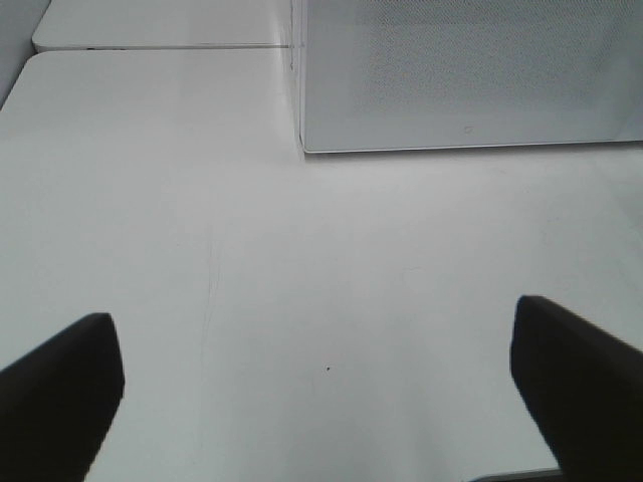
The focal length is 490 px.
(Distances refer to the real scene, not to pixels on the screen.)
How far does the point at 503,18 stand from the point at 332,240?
0.245 m

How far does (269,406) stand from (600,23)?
42.9 cm

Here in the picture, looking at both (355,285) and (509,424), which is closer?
(509,424)

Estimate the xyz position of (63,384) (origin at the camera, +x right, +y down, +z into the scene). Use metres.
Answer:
(-0.049, 0.032, 0.096)

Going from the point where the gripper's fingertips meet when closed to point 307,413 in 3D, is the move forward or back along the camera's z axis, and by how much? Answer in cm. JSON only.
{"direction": "forward", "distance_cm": 23.5}

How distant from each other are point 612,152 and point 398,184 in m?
0.253

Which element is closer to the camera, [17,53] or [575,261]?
[575,261]

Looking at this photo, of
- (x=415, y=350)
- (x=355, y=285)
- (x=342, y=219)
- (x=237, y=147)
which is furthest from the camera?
(x=237, y=147)

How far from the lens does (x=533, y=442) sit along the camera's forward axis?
13.70 inches

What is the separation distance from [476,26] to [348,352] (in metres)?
0.300

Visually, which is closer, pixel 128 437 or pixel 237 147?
pixel 128 437

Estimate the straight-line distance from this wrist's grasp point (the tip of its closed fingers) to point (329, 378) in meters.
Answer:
0.269

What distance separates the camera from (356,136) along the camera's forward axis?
0.516 m

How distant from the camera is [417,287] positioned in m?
0.431

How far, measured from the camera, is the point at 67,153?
1.765 feet

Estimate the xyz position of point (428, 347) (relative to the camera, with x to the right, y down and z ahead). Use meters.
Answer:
(0.086, 0.102, 0.394)

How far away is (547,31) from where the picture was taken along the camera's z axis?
0.446 meters

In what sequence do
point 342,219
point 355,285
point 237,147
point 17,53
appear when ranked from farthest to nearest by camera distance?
1. point 17,53
2. point 237,147
3. point 342,219
4. point 355,285

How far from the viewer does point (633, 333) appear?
16.06 inches

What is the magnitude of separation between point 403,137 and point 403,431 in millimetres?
295

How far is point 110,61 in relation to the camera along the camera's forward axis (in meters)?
0.661

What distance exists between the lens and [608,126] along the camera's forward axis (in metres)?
0.542

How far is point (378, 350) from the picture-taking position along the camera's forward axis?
1.281ft

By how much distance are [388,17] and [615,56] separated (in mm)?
228

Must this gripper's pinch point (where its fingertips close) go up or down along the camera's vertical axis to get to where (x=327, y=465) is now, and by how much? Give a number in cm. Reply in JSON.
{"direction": "down", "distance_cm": 13.2}

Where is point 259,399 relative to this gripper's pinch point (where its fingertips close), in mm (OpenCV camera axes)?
(-43, 99, 241)

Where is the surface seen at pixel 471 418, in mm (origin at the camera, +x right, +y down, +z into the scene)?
(109, 142, 357)
